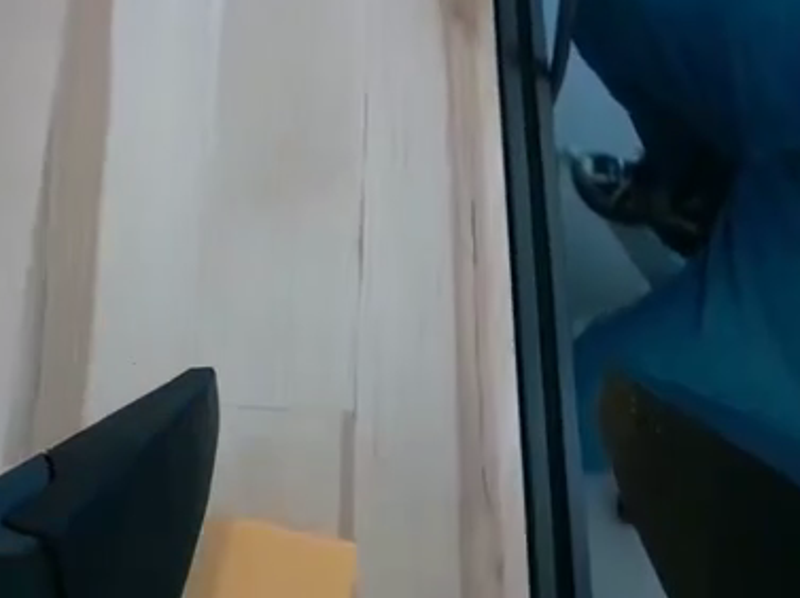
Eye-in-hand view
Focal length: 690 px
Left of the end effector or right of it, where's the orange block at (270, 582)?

left

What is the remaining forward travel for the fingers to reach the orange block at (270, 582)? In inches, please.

0.7

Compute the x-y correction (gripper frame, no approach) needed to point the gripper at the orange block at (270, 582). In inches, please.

left 1.0, then down 2.1

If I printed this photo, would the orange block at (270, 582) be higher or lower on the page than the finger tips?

lower

